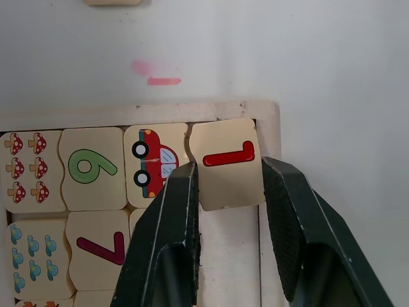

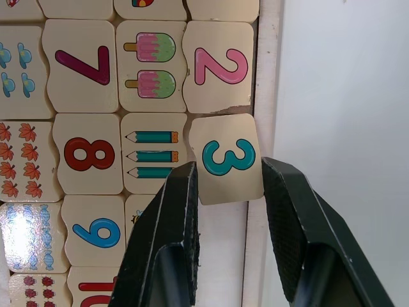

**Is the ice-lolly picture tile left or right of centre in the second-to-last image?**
left

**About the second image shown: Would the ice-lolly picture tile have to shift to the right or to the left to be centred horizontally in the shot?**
right

